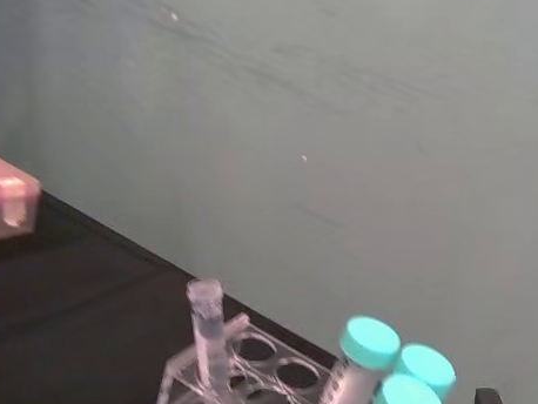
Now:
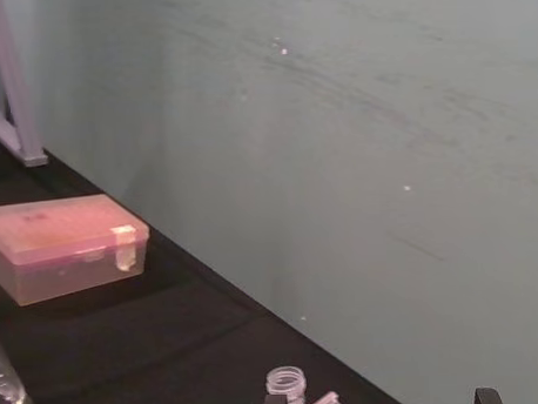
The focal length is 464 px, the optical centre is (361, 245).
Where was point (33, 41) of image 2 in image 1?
out of view
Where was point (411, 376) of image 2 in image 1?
[312, 337]
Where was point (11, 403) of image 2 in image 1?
out of view
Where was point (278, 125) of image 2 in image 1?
[170, 93]
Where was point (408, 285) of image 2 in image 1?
[306, 250]
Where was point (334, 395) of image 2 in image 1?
[246, 317]
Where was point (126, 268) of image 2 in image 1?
[15, 224]
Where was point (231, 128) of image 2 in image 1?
[118, 95]
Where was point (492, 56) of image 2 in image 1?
[379, 33]
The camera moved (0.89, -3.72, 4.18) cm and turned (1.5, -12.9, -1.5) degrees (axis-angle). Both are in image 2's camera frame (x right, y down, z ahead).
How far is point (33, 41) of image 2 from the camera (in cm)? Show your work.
Match in image 1: out of view, so can't triangulate
Depth by eye ≈ 126.9 cm
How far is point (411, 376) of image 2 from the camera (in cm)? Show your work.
Match in image 1: (312, 337)
Lens distortion: small
With the camera's turn undone = (312, 337) rotated by (-1.5, 12.9, 1.5) degrees = (414, 350)
Shift in y = 350 − 376 = -26 px
Pixels from centre = 350 − 245 = 105 px
Depth = (focal length × move down − pixels from centre × move ahead) / shift = (464 × (-3.72) − 105 × 4.18) / (-26) = (-1726.08 − 438.9) / (-26) = -2164.98 / (-26) = 83.3 cm
